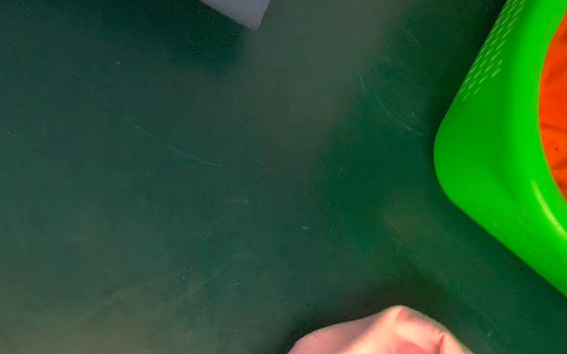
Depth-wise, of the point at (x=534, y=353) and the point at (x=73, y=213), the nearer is the point at (x=73, y=213).
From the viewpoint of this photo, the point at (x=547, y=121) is 25.9 cm away.
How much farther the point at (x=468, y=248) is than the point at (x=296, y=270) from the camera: 3.7 cm.
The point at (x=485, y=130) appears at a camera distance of 17.7 cm.
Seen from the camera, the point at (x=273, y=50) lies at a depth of 23.4 cm.
